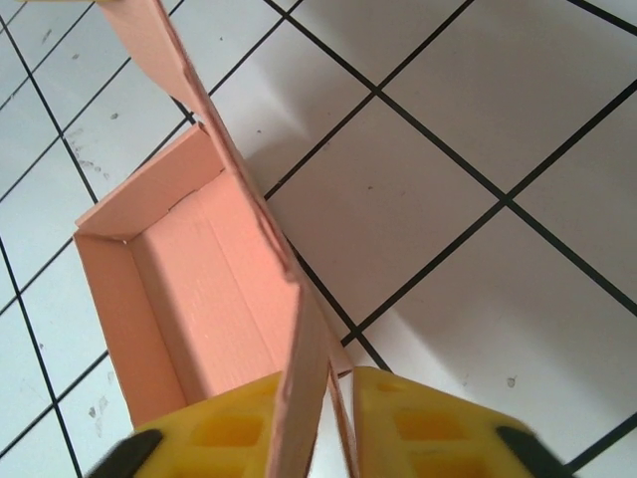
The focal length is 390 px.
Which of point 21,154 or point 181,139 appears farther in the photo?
point 21,154

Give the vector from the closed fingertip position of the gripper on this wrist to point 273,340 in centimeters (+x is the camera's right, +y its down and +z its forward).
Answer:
(-2.7, 2.0, 12.7)

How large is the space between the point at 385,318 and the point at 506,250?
2.64 inches

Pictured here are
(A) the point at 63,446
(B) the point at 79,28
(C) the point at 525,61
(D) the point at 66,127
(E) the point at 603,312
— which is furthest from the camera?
(B) the point at 79,28

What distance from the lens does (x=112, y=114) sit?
1.059 feet

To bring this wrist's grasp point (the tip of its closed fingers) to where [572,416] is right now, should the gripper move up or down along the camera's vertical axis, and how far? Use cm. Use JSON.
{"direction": "down", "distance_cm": 3.8}

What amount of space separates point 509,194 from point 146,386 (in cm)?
21.8

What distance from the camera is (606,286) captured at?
169mm

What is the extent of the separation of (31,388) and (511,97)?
0.37m

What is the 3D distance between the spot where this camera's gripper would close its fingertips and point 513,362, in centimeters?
12.1

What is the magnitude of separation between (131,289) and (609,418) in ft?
0.85

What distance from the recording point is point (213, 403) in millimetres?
72

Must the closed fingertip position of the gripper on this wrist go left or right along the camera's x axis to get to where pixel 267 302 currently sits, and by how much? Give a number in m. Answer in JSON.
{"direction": "left", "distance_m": 0.031}

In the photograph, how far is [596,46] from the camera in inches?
7.64

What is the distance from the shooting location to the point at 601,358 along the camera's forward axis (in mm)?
164

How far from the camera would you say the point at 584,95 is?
19.1cm

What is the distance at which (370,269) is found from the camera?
21.1 cm

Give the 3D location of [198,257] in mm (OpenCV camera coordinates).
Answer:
(-76, 9, 250)

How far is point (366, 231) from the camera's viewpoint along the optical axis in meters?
0.22

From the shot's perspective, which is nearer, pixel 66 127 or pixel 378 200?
pixel 378 200

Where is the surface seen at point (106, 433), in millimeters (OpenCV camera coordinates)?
(-135, 122, 249)

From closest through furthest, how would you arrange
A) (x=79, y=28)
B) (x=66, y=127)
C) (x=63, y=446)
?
(x=63, y=446) → (x=66, y=127) → (x=79, y=28)

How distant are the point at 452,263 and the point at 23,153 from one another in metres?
0.39

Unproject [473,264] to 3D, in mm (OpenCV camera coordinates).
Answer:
(76, 10, 192)

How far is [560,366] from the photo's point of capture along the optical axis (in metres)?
0.17

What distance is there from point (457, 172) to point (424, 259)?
0.161 ft
